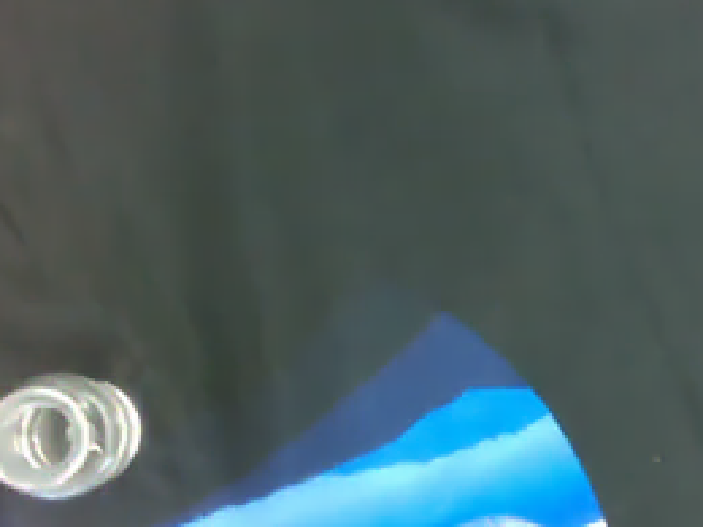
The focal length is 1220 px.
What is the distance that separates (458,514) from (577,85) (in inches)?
7.66

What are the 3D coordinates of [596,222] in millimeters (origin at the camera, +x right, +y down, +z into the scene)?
(107, -18, 527)

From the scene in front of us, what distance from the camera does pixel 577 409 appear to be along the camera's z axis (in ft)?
1.70

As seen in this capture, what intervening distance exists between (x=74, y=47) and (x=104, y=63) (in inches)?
0.55

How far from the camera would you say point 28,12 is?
0.54m

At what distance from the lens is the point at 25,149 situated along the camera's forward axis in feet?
1.75

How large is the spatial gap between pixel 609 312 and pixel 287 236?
0.468ft

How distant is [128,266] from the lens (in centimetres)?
52.9

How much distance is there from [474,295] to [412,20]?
12.4 centimetres

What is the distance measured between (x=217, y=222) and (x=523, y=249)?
13.1cm

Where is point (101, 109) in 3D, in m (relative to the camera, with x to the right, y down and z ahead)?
(-0.104, -0.065, 0.536)

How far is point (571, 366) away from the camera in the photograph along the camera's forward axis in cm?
52.0

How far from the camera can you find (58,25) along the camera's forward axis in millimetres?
540

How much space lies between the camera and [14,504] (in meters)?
0.52

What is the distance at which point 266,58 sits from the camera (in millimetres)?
538

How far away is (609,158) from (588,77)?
0.123 ft

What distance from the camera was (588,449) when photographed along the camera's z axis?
20.33 inches

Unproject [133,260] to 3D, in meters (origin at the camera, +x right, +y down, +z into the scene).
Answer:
(-0.090, -0.001, 0.529)
